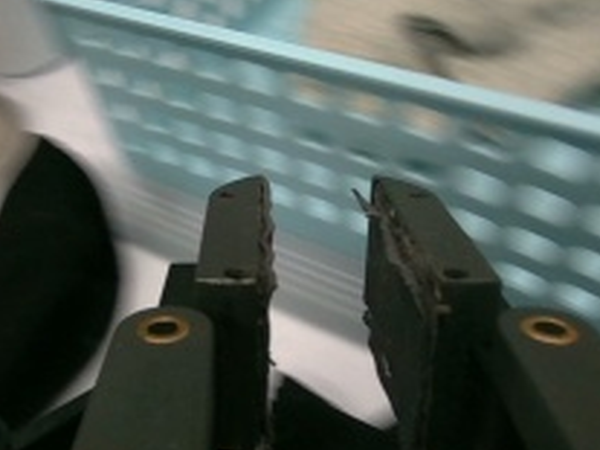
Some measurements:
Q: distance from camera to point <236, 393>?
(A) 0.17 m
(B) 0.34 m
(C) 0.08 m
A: C
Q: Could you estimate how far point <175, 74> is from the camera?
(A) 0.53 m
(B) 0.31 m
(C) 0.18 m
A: C
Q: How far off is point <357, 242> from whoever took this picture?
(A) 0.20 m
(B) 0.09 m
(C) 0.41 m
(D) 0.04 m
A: A
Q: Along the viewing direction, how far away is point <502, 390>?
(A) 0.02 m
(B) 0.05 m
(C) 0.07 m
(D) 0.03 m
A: C
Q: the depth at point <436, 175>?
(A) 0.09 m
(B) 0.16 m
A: B
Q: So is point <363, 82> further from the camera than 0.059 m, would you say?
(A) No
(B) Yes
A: B
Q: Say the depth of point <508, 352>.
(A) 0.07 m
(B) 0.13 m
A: A
